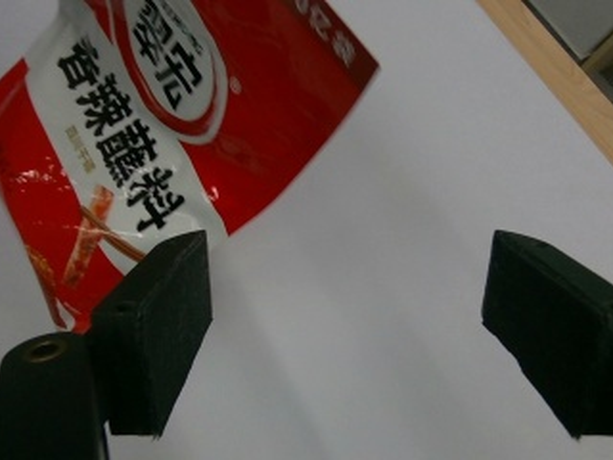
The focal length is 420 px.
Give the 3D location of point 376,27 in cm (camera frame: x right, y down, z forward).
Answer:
(6.0, -17.4, 35.6)

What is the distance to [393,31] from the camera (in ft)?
1.174

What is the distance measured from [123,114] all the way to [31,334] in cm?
12.3

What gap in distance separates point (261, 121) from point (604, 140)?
373 mm

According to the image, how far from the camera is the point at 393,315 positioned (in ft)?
0.837

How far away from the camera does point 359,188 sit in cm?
28.7

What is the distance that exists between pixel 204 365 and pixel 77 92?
15.0cm

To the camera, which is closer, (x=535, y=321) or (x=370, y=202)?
(x=535, y=321)

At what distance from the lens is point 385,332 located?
250mm

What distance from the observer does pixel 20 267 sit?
0.226 m

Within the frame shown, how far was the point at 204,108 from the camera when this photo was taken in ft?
0.550

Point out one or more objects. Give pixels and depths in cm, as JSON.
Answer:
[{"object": "packet", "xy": [167, 125], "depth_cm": 18.2}]

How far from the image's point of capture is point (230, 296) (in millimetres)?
242

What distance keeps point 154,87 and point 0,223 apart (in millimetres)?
132

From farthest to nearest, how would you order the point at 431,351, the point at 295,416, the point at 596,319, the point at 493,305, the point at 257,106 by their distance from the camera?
the point at 431,351
the point at 295,416
the point at 257,106
the point at 493,305
the point at 596,319

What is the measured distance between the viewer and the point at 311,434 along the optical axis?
0.220 metres

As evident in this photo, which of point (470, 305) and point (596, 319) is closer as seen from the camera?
point (596, 319)

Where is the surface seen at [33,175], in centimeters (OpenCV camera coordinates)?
(-13.1, -2.6, 20.0)
